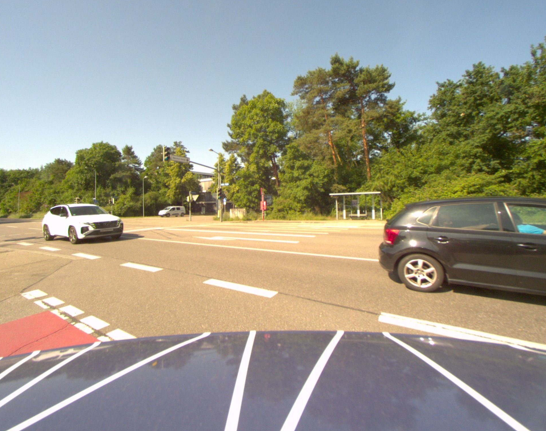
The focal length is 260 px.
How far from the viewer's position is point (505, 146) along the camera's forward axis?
83.6 feet

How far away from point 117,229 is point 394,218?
1042 cm

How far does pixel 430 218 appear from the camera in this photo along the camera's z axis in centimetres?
410

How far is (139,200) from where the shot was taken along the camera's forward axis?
2017 inches

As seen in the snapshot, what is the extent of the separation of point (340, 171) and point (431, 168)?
28.6 ft

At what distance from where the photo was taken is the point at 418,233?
14.6ft

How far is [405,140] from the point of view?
39.0 metres

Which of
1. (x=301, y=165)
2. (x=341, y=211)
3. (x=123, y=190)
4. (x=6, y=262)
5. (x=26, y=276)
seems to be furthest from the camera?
(x=123, y=190)

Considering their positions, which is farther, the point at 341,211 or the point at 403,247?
the point at 341,211

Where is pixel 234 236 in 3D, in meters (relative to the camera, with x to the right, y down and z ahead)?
(-1.83, 0.95, 11.84)

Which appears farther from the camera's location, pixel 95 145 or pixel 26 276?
pixel 95 145

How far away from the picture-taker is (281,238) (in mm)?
10573

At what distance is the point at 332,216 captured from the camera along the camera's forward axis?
27572mm

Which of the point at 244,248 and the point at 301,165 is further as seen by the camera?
the point at 301,165

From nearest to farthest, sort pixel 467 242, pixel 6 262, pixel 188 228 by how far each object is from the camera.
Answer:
pixel 467 242, pixel 6 262, pixel 188 228

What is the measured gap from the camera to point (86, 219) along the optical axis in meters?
10.2

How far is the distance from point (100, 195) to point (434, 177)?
2044 inches

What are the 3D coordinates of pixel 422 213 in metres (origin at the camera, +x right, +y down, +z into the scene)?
(2.28, -0.04, 4.20)

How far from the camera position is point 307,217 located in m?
25.6

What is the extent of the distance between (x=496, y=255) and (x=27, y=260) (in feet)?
37.3

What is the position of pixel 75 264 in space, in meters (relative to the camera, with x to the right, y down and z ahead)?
(-5.68, 1.39, 7.03)

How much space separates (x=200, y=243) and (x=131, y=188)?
43800mm

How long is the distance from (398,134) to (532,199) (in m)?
21.9
